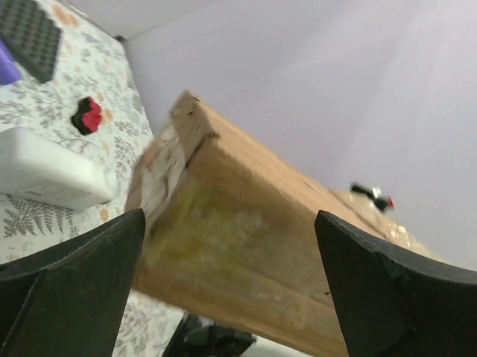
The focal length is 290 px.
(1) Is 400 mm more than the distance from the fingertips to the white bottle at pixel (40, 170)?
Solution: Yes
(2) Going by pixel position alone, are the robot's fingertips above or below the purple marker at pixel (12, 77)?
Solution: The robot's fingertips appear below the purple marker at pixel (12, 77) in the photo.
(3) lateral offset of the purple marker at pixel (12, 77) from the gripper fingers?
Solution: The side offset from the fingertips to the purple marker at pixel (12, 77) works out to 28.3 cm left.
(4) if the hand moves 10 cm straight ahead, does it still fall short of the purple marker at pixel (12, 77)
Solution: Yes
